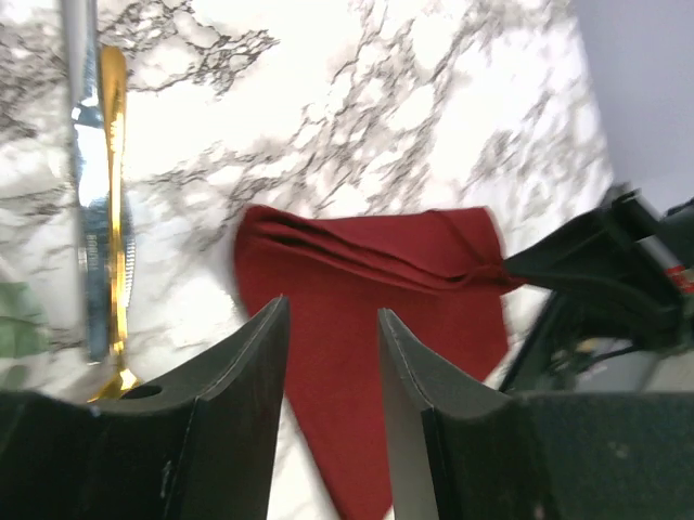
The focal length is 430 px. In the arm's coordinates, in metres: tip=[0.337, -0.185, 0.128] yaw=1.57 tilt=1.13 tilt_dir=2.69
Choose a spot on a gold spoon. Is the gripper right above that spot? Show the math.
Gold spoon: pixel (114, 70)
Where the gripper would land: (199, 311)
Offset right in the picture: about -0.048 m
Offset up in the picture: about 0.116 m
Picture right, in the arm's axes = (cos(yaw), sin(yaw)) = (cos(1.57), sin(1.57)) = (0.001, 1.000)
Picture up, in the arm's axes = (-sin(yaw), cos(yaw)) = (-1.000, 0.001)
Move = offset right * picture right + offset up * picture up = -0.048 * (0.001, 1.000) + 0.116 * (-1.000, 0.001) = (-0.116, -0.048) m
Goal = tip + move = (0.337, -0.185) + (-0.116, -0.048) = (0.221, -0.233) m
Distance to move = sqrt((-0.116)^2 + (-0.048)^2) = 0.126 m
Lined up (within 0.02 m)? 0.126 >= 0.02, so no
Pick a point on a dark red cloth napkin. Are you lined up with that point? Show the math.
Dark red cloth napkin: pixel (427, 265)
Where the gripper would land: (199, 311)
Offset right in the picture: about 0.183 m
Offset up in the picture: about 0.033 m
Picture right, in the arm's axes = (cos(yaw), sin(yaw)) = (cos(1.57), sin(1.57)) = (0.001, 1.000)
Picture up, in the arm's axes = (-sin(yaw), cos(yaw)) = (-1.000, 0.001)
Move = offset right * picture right + offset up * picture up = 0.183 * (0.001, 1.000) + 0.033 * (-1.000, 0.001) = (-0.033, 0.183) m
Goal = tip + move = (0.337, -0.185) + (-0.033, 0.183) = (0.304, -0.002) m
Distance to move = sqrt((-0.033)^2 + 0.183^2) = 0.186 m
Lined up (within 0.02 m)? 0.186 >= 0.02, so no
